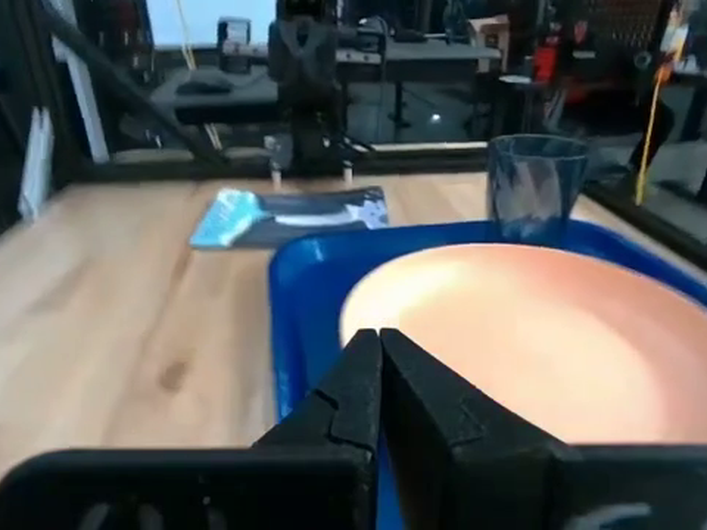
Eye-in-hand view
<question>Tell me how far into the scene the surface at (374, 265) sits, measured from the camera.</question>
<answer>47.1 cm</answer>
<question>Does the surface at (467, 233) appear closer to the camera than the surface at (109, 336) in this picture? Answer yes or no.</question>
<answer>No</answer>
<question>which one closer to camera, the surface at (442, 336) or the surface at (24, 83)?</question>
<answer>The surface at (442, 336)</answer>
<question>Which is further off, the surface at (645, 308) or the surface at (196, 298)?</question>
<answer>The surface at (196, 298)</answer>
